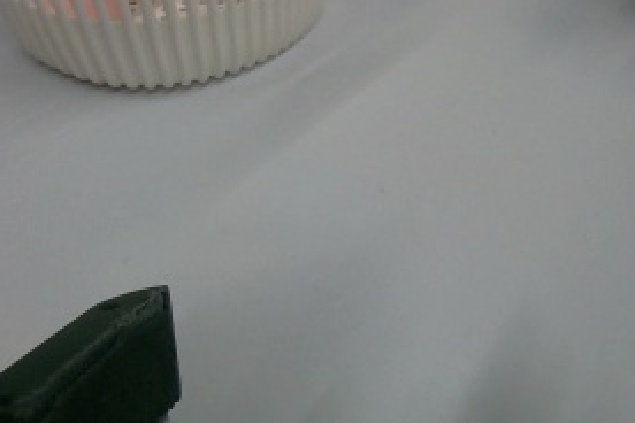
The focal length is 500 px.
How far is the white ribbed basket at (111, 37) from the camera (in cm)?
20.2
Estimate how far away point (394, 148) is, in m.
0.207
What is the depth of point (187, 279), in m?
0.159
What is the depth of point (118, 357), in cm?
6.9
